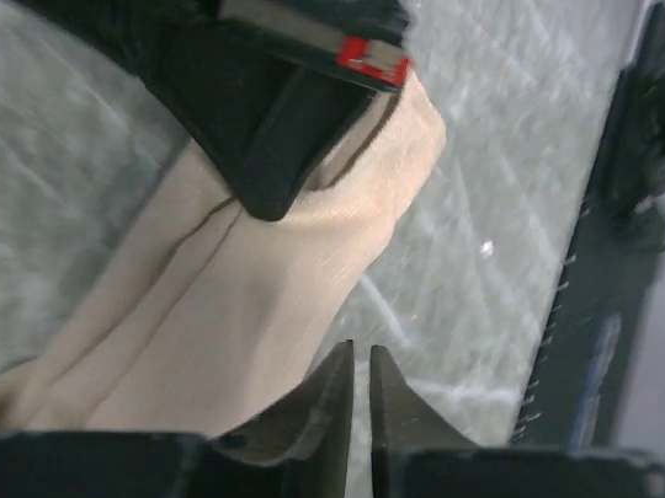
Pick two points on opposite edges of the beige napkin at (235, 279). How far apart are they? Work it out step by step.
True size ~ 8.9 cm
Opposite edges: (147, 206), (317, 347)
Size in pixels = sqrt((317 - 147)**2 + (347 - 206)**2) = 221 px
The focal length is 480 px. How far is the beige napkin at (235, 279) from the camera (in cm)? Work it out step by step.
Depth = focal length * true size / size in pixels = 480 * 8.9 / 221 = 19.3 cm
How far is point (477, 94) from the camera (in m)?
0.28
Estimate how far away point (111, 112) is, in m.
0.17
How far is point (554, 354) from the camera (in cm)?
33.0
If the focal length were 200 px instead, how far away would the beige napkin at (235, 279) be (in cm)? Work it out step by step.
Depth = focal length * true size / size in pixels = 200 * 8.9 / 221 = 8.1 cm
